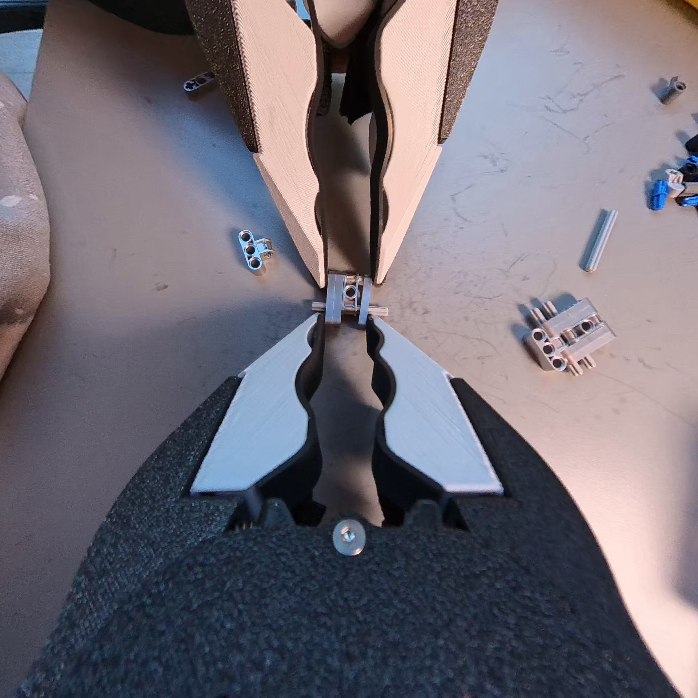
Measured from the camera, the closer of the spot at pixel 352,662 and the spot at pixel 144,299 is the spot at pixel 352,662.
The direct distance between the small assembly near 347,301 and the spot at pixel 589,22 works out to 24.7 centimeters.
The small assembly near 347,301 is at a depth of 15.2 centimeters.
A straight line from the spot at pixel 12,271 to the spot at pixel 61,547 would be 13.2 centimeters long.
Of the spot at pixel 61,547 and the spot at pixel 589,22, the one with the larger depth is the spot at pixel 589,22.
